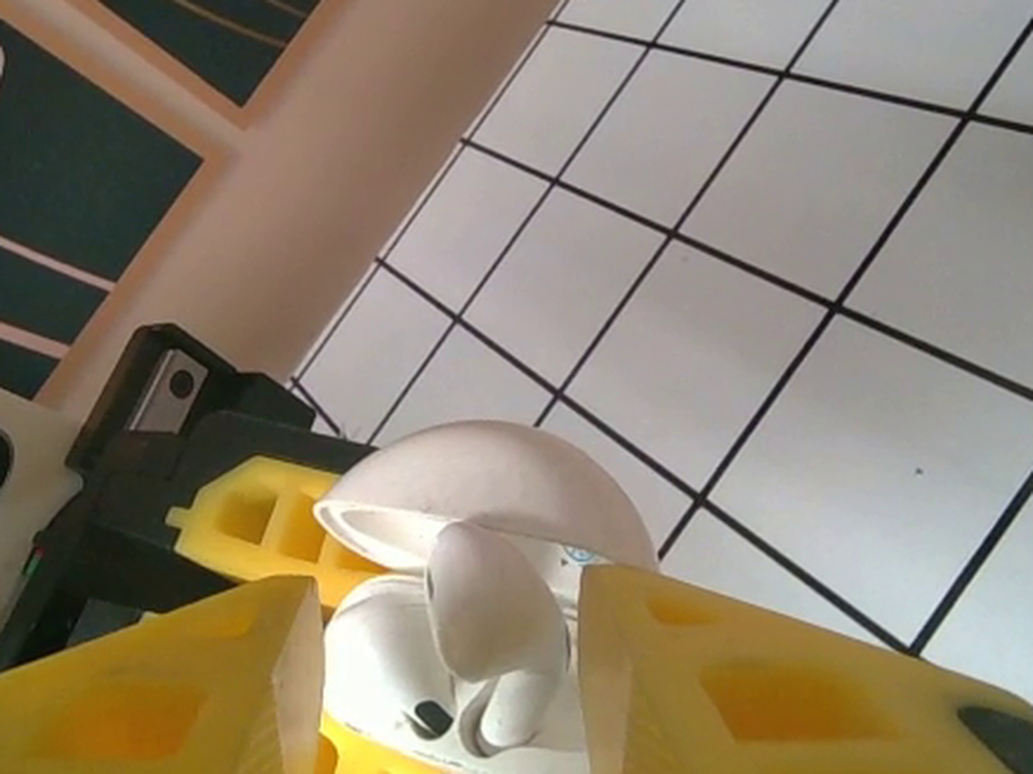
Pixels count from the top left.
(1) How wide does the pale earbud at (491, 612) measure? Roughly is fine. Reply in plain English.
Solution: The pale earbud at (491, 612) is roughly 15 mm across.
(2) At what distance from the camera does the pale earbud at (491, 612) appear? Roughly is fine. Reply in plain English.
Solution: The scene depth at the pale earbud at (491, 612) is 99 mm.
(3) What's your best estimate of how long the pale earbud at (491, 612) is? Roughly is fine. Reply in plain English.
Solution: The object referred to as the pale earbud at (491, 612) is roughly 25 mm long.
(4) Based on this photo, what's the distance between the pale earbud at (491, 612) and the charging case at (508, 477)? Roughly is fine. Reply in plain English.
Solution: The distance separating the pale earbud at (491, 612) and the charging case at (508, 477) is roughly 15 mm.
